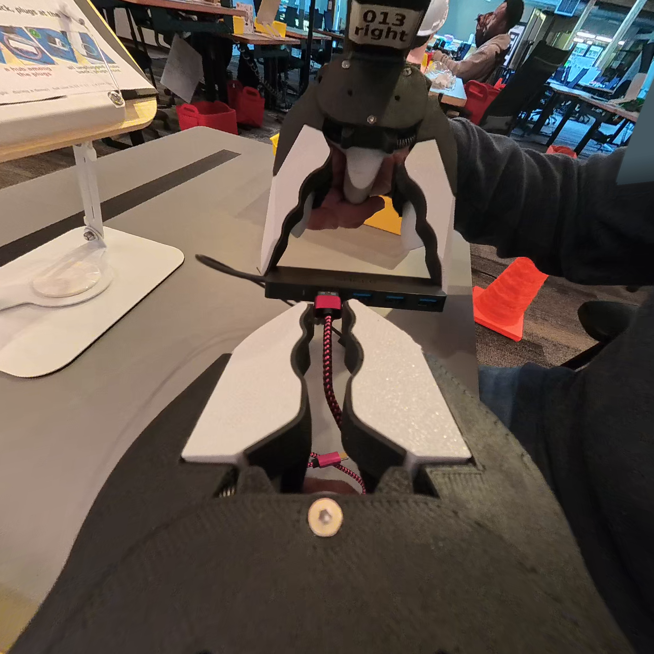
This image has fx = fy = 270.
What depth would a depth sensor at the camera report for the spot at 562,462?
Approximately 25 cm.
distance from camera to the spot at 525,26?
Approximately 230 cm.
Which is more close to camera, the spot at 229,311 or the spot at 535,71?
The spot at 229,311.
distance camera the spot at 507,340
Approximately 142 cm.
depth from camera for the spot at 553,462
Approximately 26 cm.
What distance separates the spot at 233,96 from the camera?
Approximately 286 cm.
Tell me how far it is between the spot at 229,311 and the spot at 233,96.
Approximately 358 cm.
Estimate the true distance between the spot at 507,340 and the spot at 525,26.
Approximately 283 cm.
